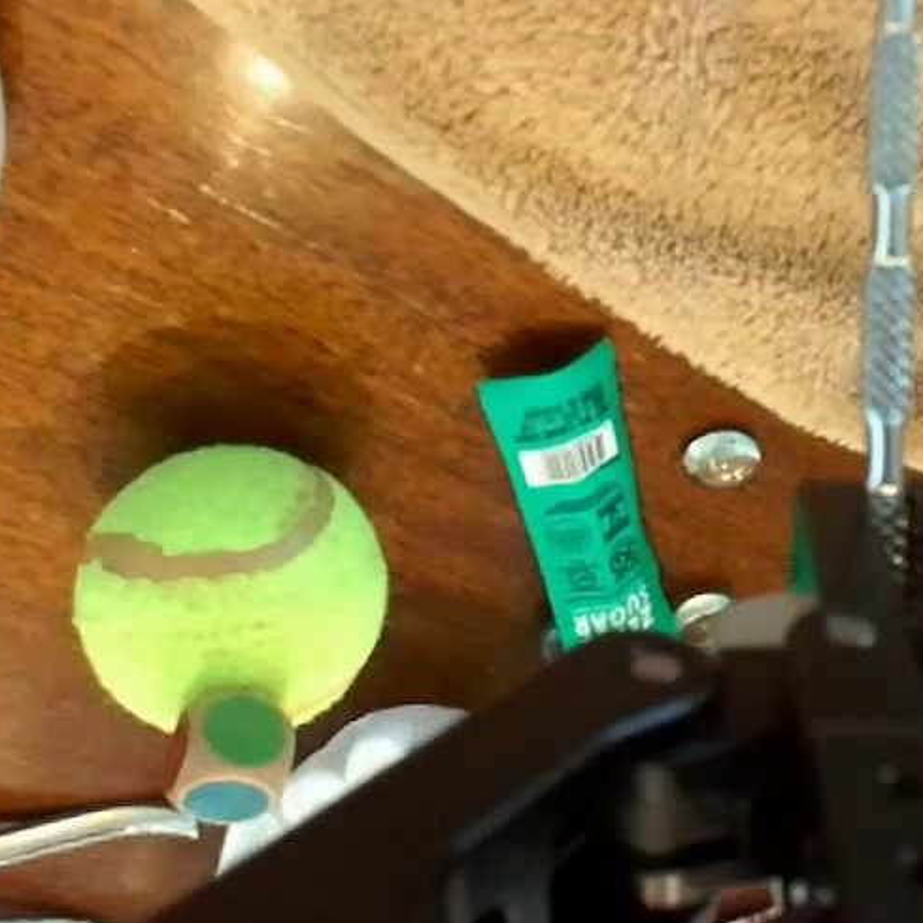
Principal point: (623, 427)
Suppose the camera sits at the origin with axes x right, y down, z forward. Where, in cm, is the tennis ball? (-7.7, 2.9, 27.3)
